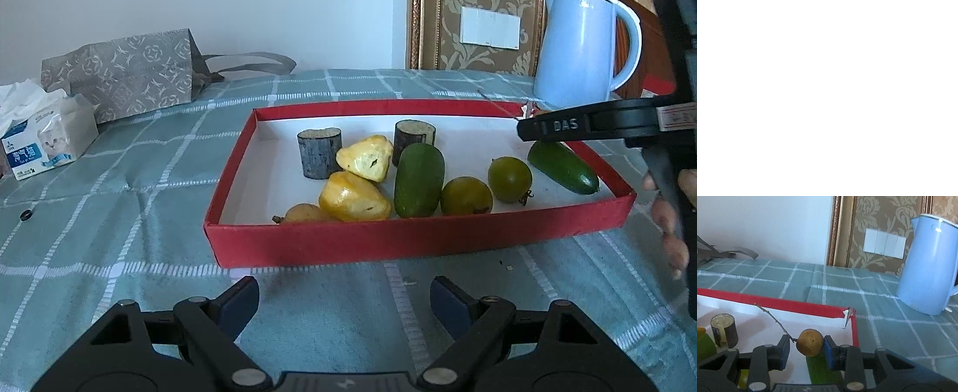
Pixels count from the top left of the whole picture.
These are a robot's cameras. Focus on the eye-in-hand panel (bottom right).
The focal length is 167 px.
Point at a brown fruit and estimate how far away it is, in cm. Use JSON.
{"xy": [810, 343], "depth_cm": 13.0}
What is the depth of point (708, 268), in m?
0.449
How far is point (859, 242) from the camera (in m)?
0.571
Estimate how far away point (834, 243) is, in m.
0.571
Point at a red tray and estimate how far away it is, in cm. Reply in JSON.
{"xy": [771, 302], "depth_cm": 25.9}
